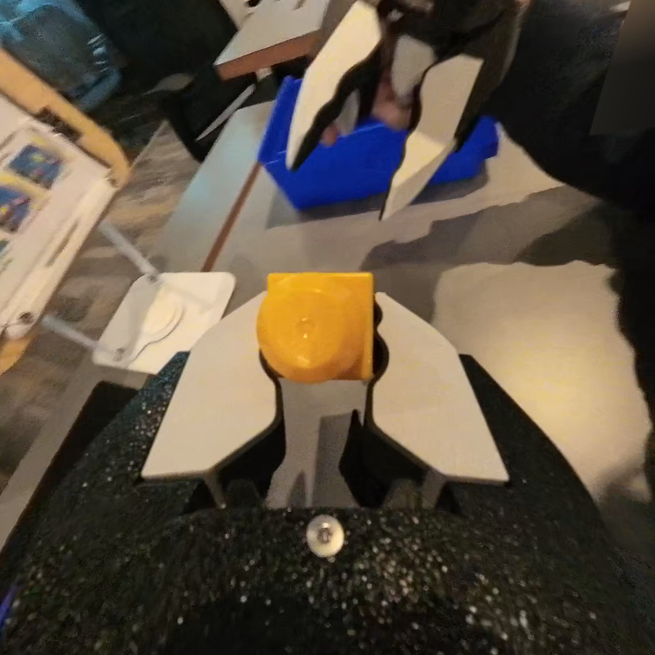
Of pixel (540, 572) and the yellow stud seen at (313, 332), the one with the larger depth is the yellow stud seen at (313, 332).
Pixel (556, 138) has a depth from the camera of 0.254 m.
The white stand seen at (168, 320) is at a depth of 0.459 m.
